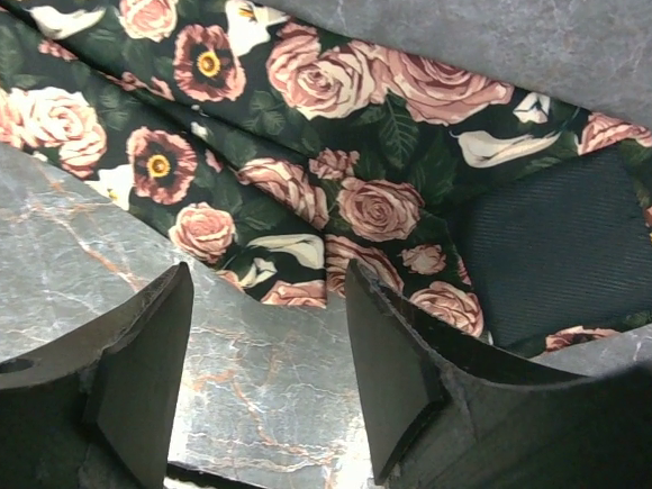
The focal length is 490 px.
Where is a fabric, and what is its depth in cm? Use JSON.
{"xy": [293, 143], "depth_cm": 14.1}
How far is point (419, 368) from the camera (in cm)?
7.4
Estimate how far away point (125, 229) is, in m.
0.17
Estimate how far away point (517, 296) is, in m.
0.14
